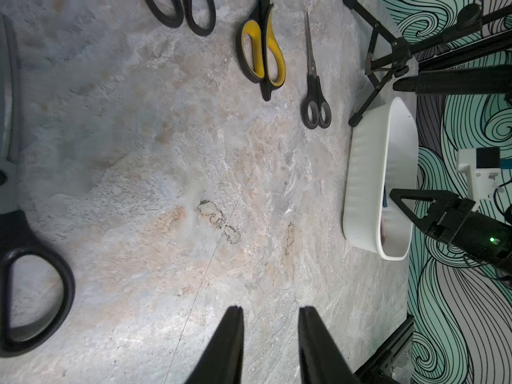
Question: If a sheet were pulled sideways across the picture so it covered the black-handled scissors at pixel (314, 103) before the large black scissors at pixel (171, 20), which side would it come from, right or left?
Answer: right

Question: If the gripper were lined up over the large black scissors at pixel (171, 20) but meant to reach the black-handled scissors at pixel (314, 103), which way should it shift in the image, left or right?
Answer: right

